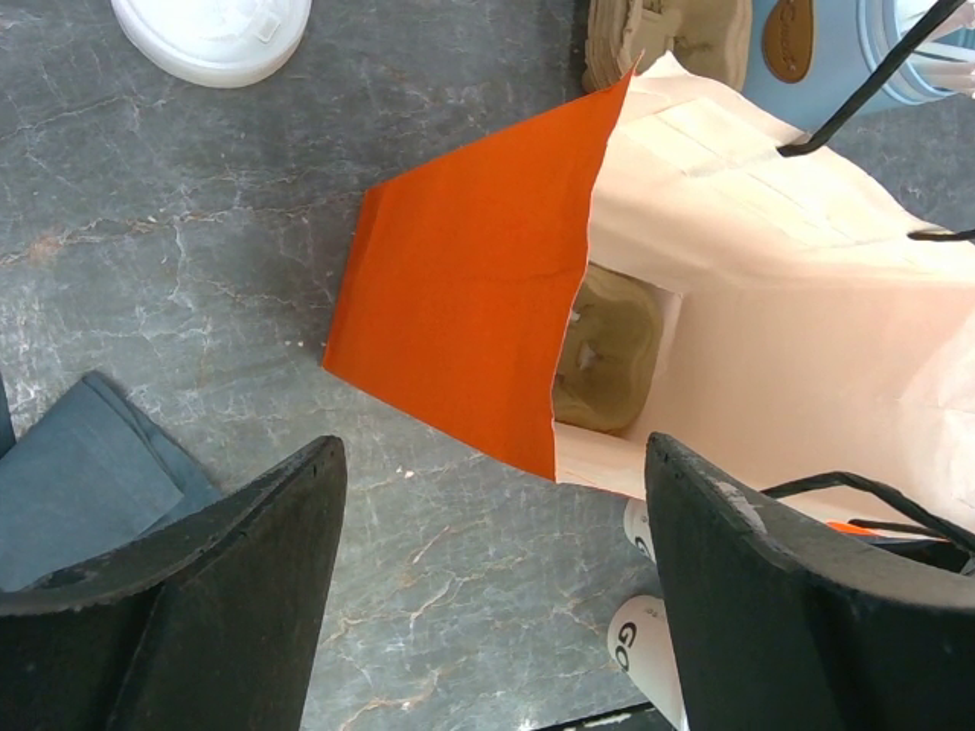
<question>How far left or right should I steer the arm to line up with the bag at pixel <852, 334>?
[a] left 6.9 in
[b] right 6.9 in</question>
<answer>b</answer>
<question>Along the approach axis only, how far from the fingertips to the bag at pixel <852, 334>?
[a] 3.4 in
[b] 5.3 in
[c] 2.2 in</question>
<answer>b</answer>
